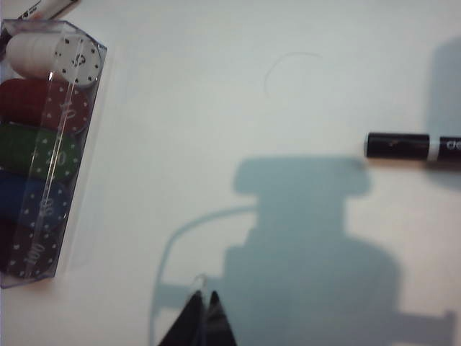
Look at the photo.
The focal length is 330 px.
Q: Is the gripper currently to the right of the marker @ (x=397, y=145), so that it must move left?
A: no
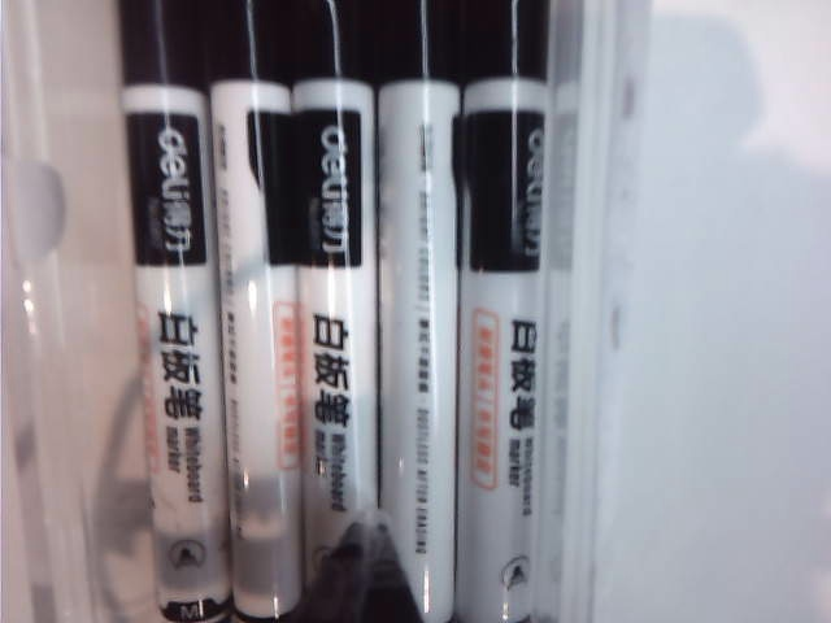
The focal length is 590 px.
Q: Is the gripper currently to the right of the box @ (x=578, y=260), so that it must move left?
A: no
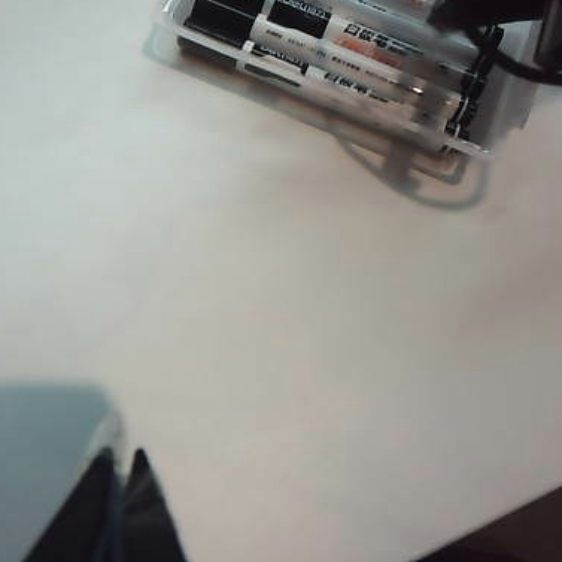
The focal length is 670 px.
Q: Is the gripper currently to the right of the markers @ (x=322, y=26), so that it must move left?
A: no
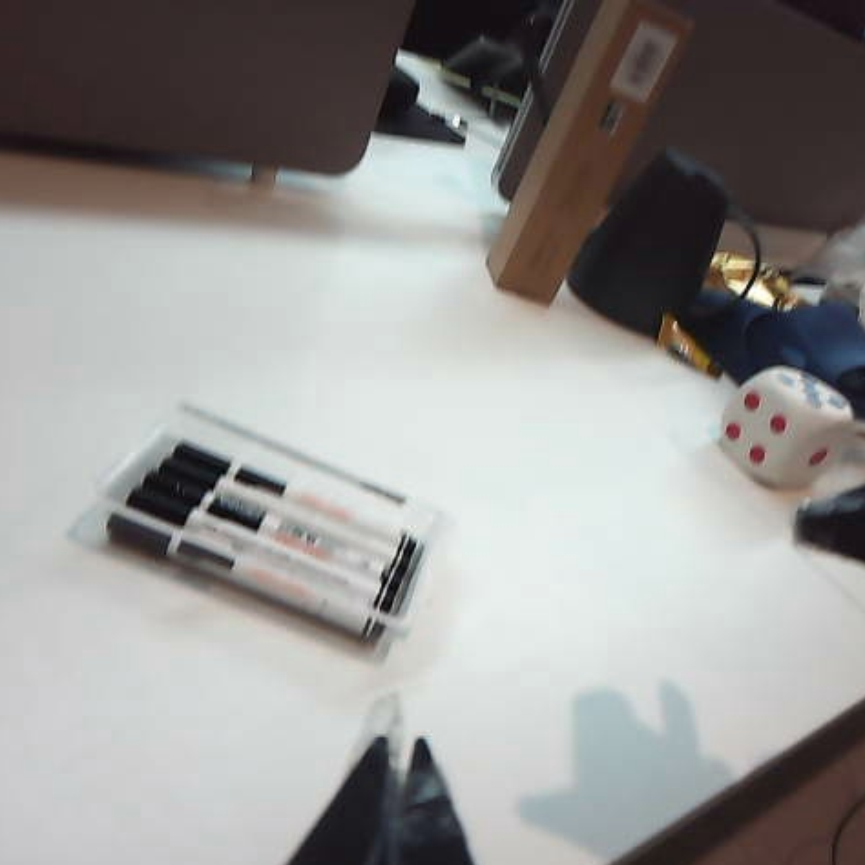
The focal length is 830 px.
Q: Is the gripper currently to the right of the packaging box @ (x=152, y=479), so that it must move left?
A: yes
